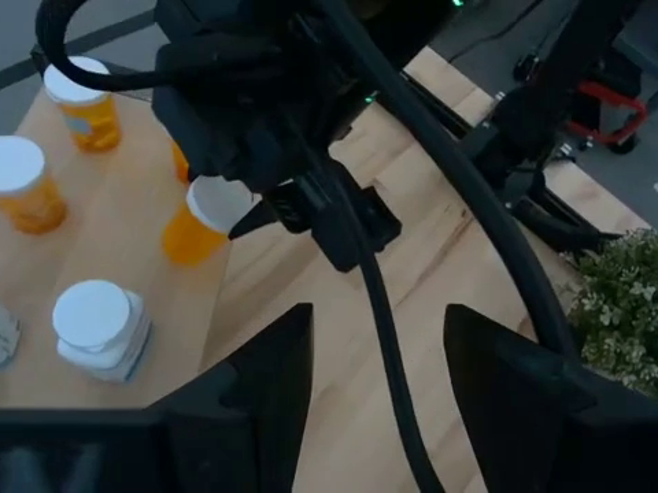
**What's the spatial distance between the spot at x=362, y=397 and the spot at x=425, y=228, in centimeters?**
roughly 24.9 cm

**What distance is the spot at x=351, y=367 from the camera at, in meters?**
I'd say 0.503 m.

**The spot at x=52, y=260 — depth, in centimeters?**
It's 33.9 cm away.

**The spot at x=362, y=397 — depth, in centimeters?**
Approximately 49.1 cm.

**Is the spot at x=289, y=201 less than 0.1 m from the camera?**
No

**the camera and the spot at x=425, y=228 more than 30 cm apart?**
Yes

